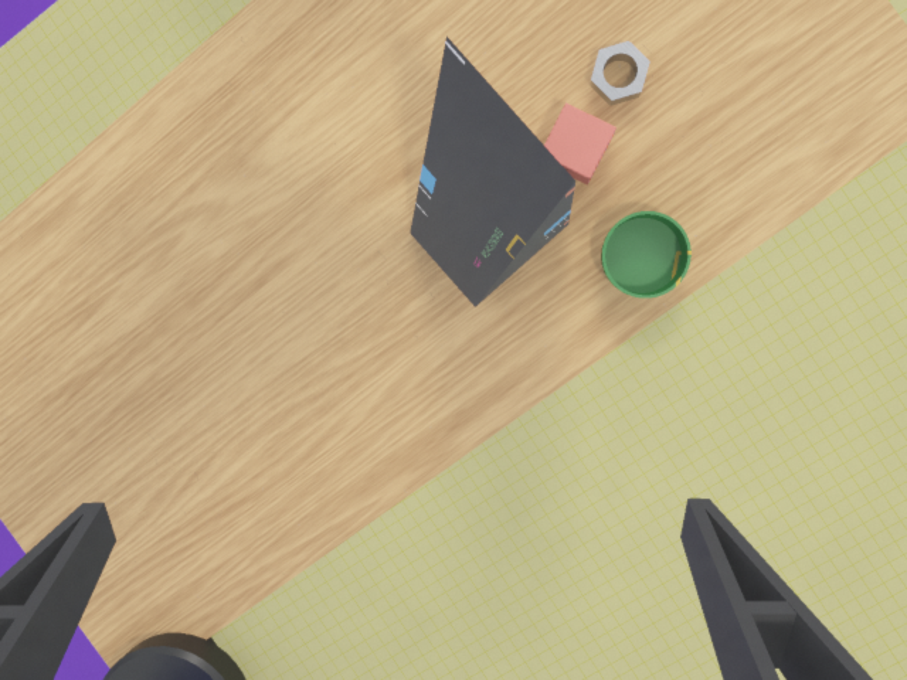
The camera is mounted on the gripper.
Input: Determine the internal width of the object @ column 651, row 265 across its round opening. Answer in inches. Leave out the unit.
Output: 1.6
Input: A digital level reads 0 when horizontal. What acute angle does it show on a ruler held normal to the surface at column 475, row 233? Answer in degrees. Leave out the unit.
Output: 18
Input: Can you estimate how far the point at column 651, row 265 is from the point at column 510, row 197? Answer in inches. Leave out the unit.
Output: 6.3
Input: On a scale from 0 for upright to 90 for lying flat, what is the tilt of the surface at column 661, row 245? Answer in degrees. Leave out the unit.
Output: 90
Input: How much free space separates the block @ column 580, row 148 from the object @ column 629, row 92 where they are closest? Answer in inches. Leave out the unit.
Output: 0.5
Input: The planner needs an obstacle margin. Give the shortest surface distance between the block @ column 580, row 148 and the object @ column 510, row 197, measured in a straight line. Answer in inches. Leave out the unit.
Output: 0.4
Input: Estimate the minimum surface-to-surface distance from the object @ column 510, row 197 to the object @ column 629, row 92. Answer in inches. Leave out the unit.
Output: 2.1
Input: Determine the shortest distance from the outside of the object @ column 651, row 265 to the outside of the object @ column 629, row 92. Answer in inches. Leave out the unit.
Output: 2.3
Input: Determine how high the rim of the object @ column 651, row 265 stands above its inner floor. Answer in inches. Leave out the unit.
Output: 0.8
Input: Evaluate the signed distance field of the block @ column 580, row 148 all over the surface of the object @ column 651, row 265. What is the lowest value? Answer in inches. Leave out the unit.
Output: 1.0
